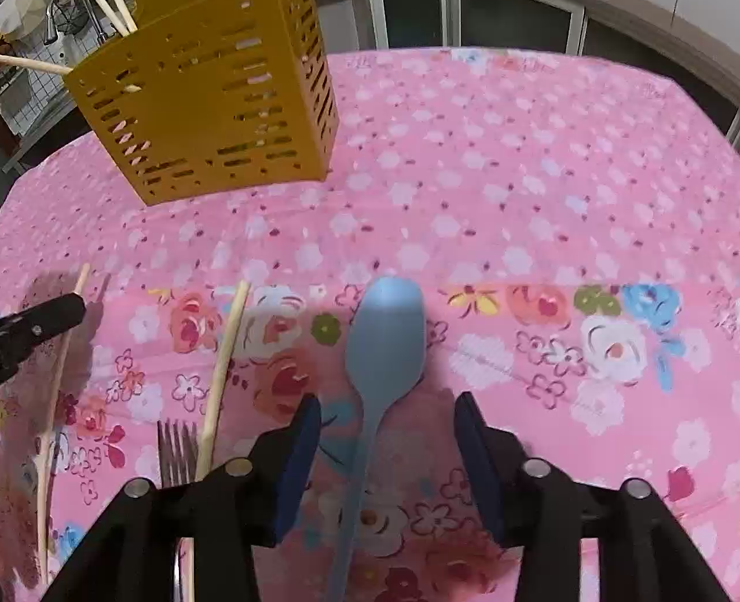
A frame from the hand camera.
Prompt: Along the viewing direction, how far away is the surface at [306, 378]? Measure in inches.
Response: I'd say 5.9 in.

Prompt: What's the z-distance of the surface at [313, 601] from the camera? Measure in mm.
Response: I'd estimate 103 mm.

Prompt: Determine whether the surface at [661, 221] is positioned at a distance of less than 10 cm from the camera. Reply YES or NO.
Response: NO

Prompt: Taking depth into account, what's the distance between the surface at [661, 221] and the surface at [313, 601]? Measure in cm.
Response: Around 27.7 cm.

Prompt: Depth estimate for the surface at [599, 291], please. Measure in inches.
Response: I'd say 5.9 in.

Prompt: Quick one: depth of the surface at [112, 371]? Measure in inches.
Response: It's roughly 6.5 in from the lens.

